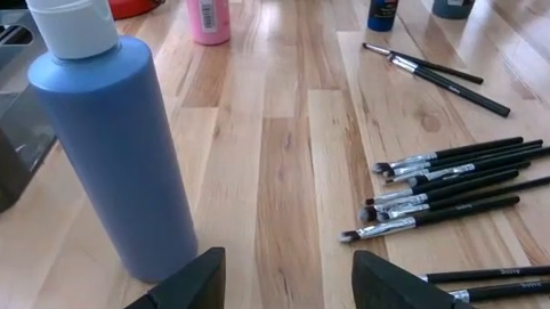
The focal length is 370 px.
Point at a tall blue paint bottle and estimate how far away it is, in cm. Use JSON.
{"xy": [92, 79], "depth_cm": 13.8}
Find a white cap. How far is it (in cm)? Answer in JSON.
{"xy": [75, 22], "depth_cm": 13.0}
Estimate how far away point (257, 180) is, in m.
0.295
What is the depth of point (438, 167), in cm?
29.0
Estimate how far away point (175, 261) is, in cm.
22.5
